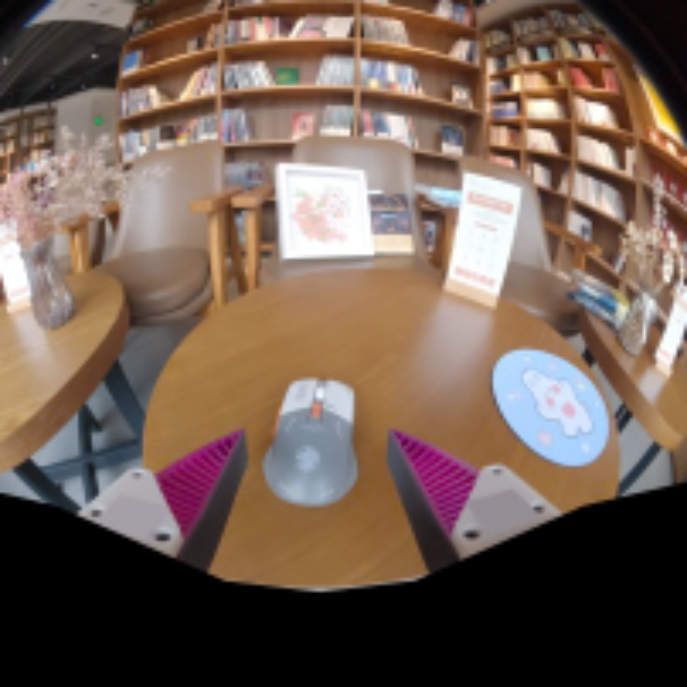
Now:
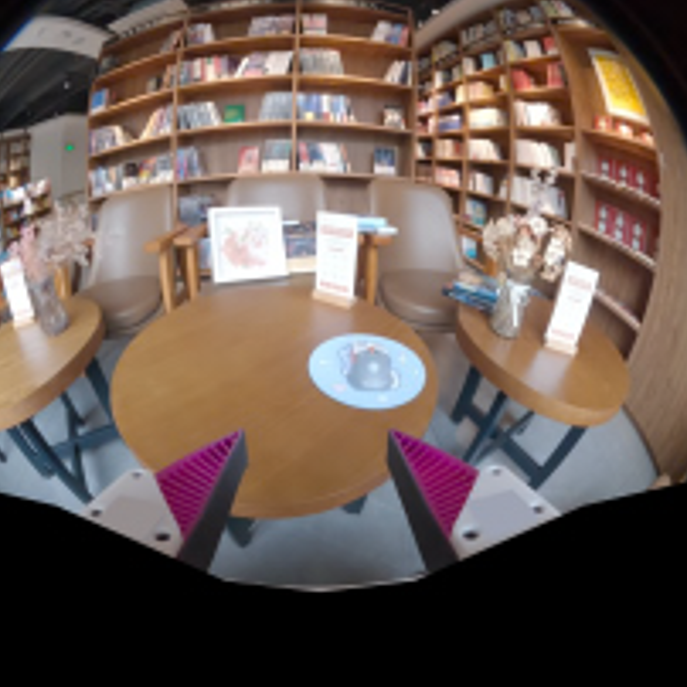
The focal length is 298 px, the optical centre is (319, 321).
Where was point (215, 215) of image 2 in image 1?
[286, 173]
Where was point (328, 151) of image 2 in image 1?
[394, 123]
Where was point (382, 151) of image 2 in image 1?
[450, 129]
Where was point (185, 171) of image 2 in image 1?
[230, 135]
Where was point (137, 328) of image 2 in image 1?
[174, 314]
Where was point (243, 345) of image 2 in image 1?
[383, 363]
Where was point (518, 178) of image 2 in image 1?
[580, 175]
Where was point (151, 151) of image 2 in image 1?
[191, 113]
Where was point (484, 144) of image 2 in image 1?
[543, 135]
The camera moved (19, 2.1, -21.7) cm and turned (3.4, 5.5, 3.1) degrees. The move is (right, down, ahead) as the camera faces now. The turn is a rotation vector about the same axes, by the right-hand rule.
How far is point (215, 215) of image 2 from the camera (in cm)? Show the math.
In image 1: (286, 173)
Lens distortion: too large to triangulate
Depth by eye ≈ 101.1 cm
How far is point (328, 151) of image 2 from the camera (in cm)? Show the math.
In image 1: (394, 123)
Lens distortion: too large to triangulate
Depth by eye ≈ 181.9 cm
